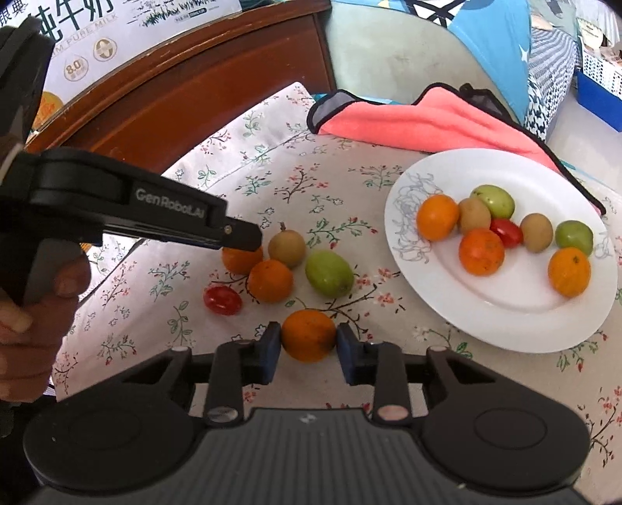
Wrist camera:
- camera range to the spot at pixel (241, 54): 30.4 cm
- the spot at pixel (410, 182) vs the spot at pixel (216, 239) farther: the spot at pixel (410, 182)
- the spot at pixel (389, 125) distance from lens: 28.1 cm
